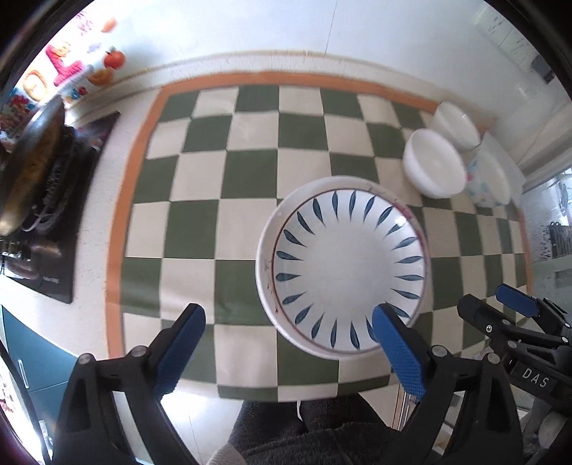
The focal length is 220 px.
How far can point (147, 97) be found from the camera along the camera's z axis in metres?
0.318

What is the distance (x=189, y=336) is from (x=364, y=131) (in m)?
0.374

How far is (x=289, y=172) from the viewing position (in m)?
0.294

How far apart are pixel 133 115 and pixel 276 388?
0.534 metres

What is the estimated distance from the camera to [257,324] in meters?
0.247

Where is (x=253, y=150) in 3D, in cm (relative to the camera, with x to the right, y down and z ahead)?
(-4.9, -13.3, 29.9)

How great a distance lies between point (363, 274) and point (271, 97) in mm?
326

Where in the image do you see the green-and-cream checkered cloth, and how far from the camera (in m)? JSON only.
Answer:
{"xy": [200, 179], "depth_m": 0.284}

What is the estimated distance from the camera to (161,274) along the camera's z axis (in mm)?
250

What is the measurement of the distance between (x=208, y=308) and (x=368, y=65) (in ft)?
1.707

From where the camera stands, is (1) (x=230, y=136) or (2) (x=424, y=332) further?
(1) (x=230, y=136)

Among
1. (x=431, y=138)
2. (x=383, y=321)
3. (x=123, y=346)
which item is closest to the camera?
(x=383, y=321)

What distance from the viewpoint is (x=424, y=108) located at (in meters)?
0.358

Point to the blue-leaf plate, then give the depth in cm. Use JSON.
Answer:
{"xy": [349, 267], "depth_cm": 25.8}

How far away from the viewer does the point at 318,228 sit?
26.0cm

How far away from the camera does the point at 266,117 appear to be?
314 mm

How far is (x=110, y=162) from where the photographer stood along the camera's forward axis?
0.925 ft

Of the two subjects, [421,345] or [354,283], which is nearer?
[421,345]

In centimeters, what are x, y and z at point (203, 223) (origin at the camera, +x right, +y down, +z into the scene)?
(-10.8, -2.3, 27.0)

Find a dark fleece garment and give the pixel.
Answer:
(322, 429)

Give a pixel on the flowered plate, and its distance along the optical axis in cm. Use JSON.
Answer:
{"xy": [264, 258], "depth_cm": 22.4}
